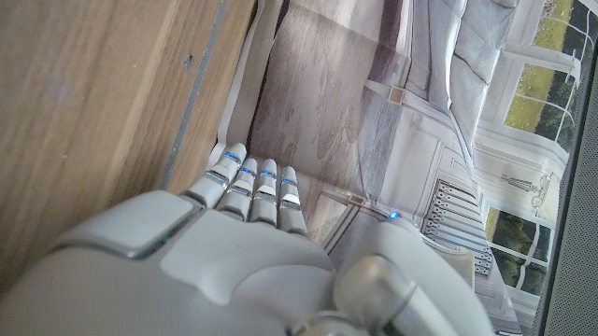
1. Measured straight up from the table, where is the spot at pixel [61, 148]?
Approx. 0.0 cm.
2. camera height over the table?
Approx. 9.6 cm.
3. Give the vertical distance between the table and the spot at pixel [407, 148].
Approx. 32.2 cm.
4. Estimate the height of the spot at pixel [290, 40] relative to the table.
Approx. 7.4 cm.
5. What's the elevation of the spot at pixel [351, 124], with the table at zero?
Approx. 21.1 cm.
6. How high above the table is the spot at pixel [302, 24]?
Approx. 8.4 cm.
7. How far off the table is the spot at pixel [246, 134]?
Approx. 4.9 cm.
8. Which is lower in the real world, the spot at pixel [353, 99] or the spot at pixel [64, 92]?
The spot at pixel [64, 92].
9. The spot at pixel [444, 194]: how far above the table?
Approx. 42.6 cm.
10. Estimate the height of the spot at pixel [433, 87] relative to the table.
Approx. 34.3 cm.
